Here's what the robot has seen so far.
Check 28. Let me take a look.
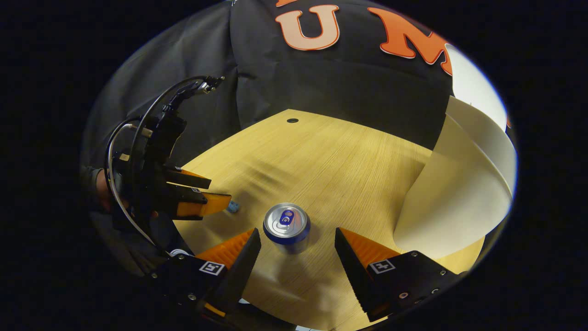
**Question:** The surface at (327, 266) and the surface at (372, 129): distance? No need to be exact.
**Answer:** 50 centimeters.

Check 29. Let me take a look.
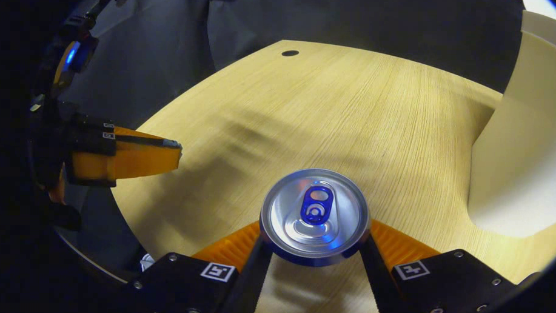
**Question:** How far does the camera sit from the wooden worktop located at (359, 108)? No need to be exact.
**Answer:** 28 centimeters.

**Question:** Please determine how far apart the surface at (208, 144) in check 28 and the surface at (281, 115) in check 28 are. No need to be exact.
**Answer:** 43 centimeters.

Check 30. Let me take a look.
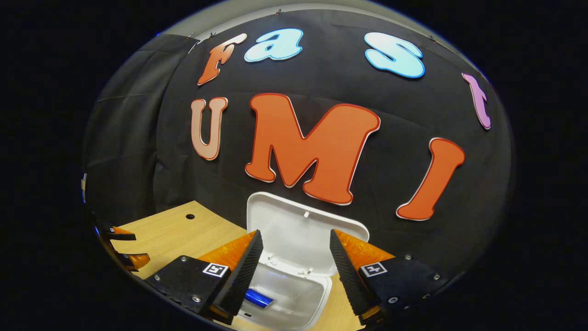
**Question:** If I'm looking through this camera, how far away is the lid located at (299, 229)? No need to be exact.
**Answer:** 20 centimeters.

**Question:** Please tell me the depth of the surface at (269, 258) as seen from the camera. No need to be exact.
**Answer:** 25 centimeters.

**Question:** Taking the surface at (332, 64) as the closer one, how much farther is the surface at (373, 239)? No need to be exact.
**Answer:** 13 centimeters.

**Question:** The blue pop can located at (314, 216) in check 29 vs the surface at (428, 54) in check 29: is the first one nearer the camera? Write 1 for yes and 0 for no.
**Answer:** 1

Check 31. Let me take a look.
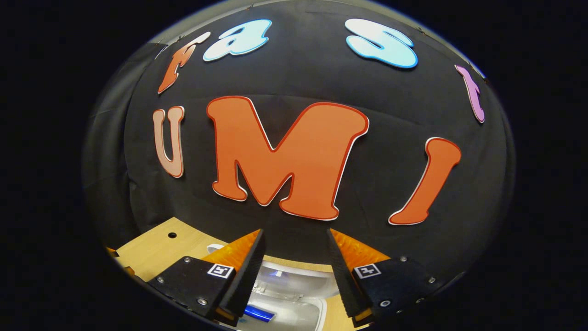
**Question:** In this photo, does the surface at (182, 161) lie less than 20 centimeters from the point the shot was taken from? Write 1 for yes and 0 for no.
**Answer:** 0

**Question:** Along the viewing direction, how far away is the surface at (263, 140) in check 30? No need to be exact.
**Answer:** 39 centimeters.

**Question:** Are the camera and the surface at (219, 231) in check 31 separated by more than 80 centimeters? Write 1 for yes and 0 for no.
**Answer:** 0

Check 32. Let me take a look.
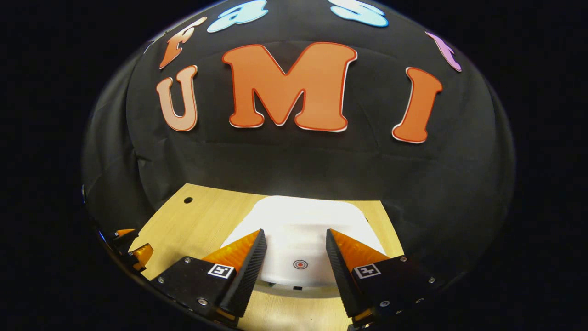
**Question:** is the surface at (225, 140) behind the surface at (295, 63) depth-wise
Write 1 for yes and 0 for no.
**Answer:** 1

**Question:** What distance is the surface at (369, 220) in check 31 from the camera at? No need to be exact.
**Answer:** 32 centimeters.

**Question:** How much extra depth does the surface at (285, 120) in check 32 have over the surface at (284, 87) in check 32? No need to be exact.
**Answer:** 7 centimeters.

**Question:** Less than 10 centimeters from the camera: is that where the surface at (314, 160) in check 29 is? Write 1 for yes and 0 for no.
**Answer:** 0

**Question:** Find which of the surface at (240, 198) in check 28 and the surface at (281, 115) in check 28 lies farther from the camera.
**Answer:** The surface at (281, 115) in check 28.

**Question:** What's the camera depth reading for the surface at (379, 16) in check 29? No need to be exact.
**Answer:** 28 centimeters.

